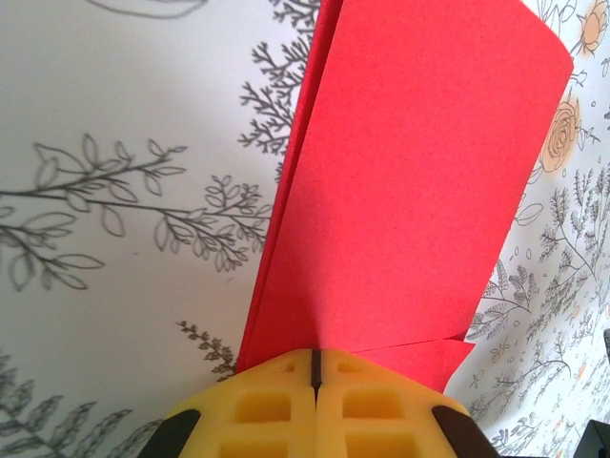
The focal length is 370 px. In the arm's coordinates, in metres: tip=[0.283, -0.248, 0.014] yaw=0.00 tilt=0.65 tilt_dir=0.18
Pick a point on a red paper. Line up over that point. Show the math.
Red paper: pixel (435, 100)
Where the gripper would land: (310, 361)
Offset right in the image ~ 0.039 m
Offset up in the image ~ 0.062 m
Image right, in the arm's axes = (cos(yaw), sin(yaw)) = (cos(0.00), sin(0.00)) = (1.000, 0.000)
Image up, in the arm's axes = (-sin(yaw), cos(yaw)) = (0.000, 1.000)
Move = offset right * image right + offset up * image up = 0.039 * (1.000, 0.000) + 0.062 * (0.000, 1.000) = (0.039, 0.062) m
Target = tip + move = (0.283, -0.248) + (0.039, 0.062) = (0.322, -0.186) m
Length of the move = sqrt(0.039**2 + 0.062**2) = 0.073 m
Lined up before moving (within 0.02 m)? 0.073 >= 0.02, so no
